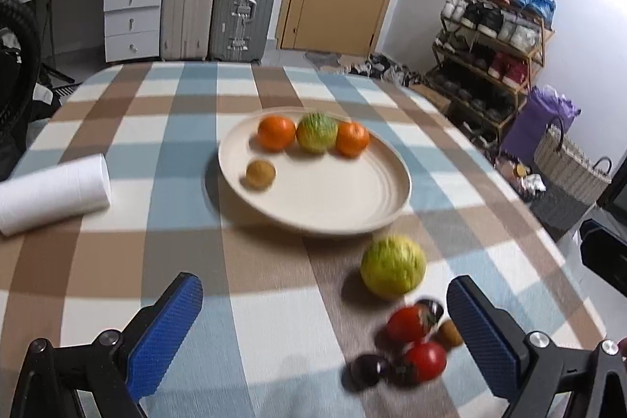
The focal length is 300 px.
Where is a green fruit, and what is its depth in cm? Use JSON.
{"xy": [394, 262], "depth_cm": 21.4}
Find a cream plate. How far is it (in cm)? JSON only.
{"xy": [330, 193], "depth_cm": 32.4}
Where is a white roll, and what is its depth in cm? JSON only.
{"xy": [70, 189], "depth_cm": 19.3}
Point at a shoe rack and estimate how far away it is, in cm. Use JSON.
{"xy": [535, 57], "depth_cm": 129.5}
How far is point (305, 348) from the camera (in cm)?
19.5
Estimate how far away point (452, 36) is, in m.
1.707
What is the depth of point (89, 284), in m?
0.176
